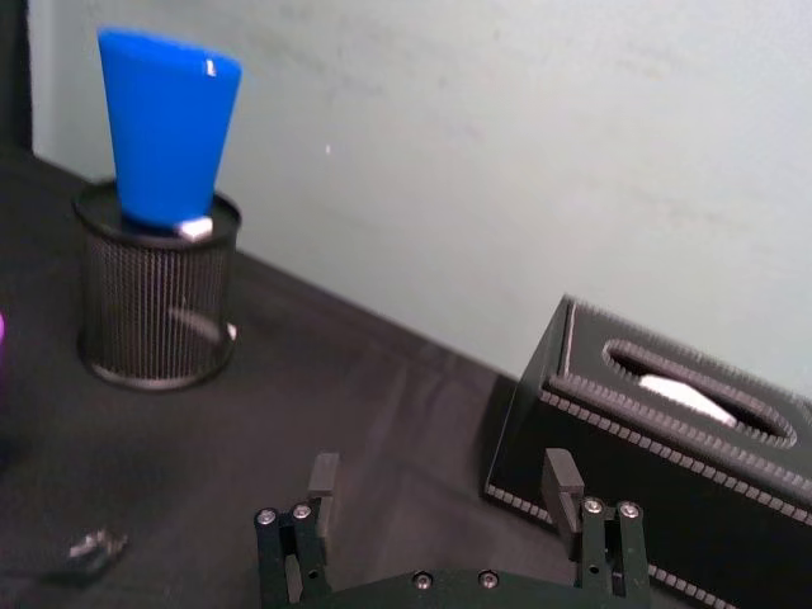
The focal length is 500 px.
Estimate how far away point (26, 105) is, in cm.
78.9
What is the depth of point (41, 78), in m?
0.82
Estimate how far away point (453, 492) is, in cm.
29.6
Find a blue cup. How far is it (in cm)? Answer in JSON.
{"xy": [170, 89], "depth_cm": 21.6}
